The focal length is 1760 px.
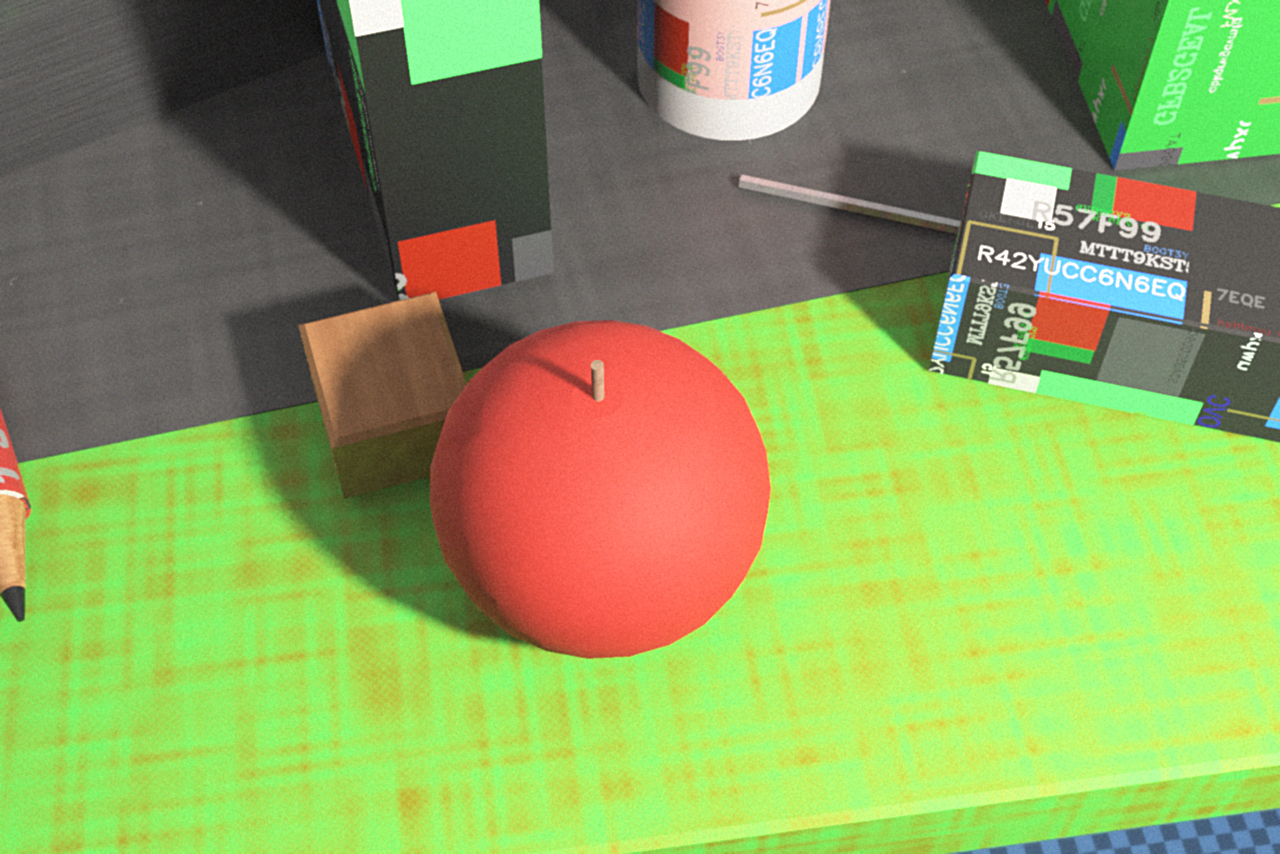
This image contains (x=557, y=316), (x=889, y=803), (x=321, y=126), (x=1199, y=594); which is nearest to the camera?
(x=889, y=803)

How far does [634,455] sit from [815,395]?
100mm

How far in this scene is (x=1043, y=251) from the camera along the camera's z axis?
1.341 ft

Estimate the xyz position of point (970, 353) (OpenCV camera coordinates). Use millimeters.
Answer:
(80, -18, 424)

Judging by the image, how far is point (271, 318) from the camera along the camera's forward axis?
44.4cm

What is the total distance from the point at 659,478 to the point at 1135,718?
0.402 feet

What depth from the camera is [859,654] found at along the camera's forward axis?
1.279 ft

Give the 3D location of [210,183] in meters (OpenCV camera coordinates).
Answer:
(-0.115, -0.065, 0.470)

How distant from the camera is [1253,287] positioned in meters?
0.403

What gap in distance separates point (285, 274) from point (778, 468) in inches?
5.41

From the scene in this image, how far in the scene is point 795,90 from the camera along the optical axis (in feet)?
1.555

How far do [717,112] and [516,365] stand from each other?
142 millimetres

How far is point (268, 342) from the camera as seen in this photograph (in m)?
0.439

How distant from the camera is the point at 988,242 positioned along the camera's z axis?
0.410 m

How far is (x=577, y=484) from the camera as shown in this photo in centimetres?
34.1

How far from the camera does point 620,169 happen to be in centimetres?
47.4

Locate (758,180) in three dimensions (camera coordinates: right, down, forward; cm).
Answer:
(3.1, -6.5, 46.7)

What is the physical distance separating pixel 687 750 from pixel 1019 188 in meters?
0.156

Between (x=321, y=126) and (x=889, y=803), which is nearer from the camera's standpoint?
(x=889, y=803)

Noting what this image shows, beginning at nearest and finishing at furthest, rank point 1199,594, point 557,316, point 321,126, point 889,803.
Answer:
point 889,803, point 1199,594, point 557,316, point 321,126

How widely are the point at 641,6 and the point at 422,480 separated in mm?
143
